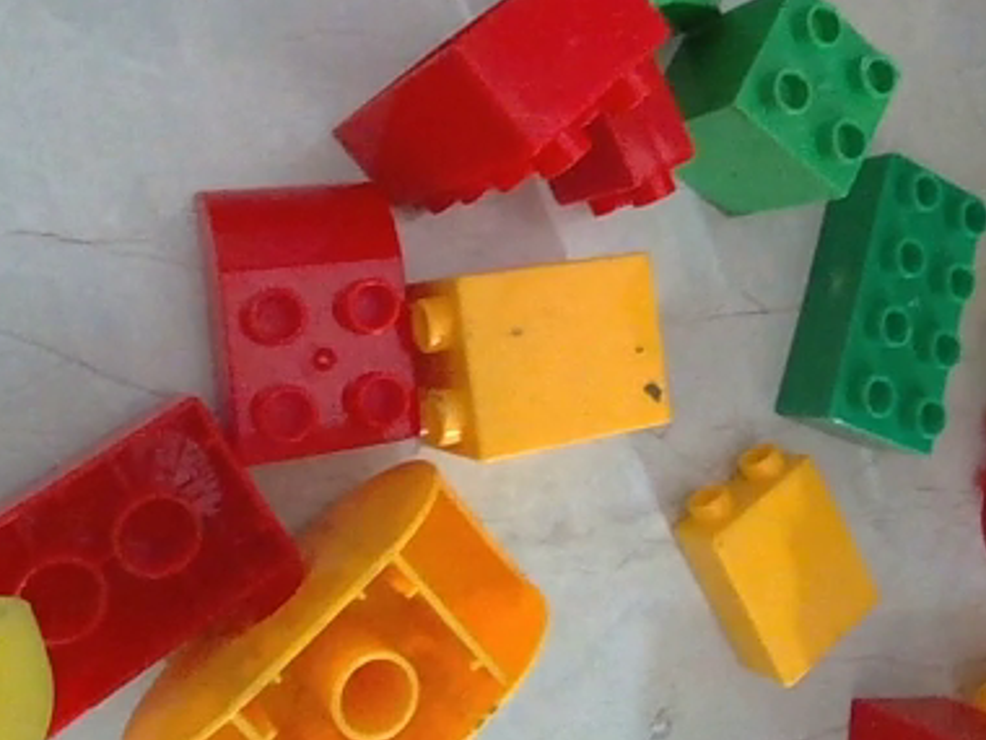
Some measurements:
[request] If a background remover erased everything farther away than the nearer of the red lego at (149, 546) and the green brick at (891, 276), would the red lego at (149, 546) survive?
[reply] Yes.
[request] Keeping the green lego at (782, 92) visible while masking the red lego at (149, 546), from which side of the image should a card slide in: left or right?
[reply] Left.
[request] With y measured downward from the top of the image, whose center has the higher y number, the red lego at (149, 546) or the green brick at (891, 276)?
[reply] The red lego.
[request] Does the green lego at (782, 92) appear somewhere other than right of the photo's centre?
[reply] No.
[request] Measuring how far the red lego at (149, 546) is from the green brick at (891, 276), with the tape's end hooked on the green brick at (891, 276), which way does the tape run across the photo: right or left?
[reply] Left.
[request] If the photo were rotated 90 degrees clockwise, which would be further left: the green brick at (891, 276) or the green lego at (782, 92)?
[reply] The green brick.
